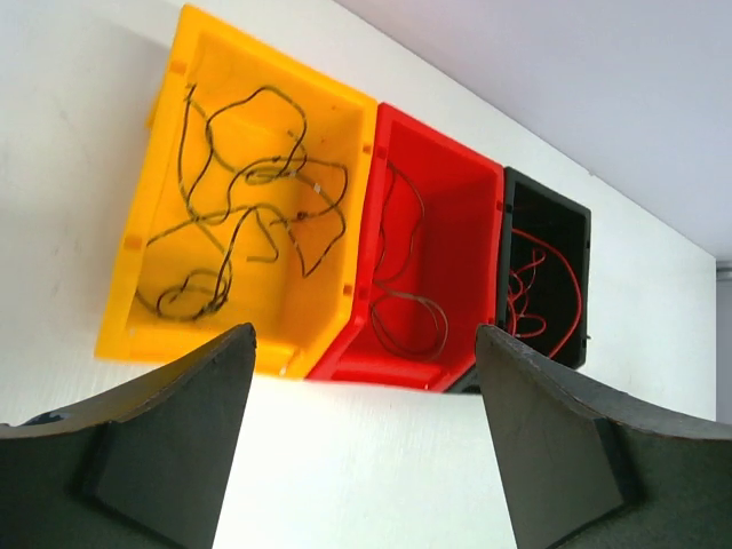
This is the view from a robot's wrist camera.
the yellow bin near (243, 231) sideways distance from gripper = Left by 3.2 in.
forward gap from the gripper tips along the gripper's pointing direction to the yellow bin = 5.2 in.
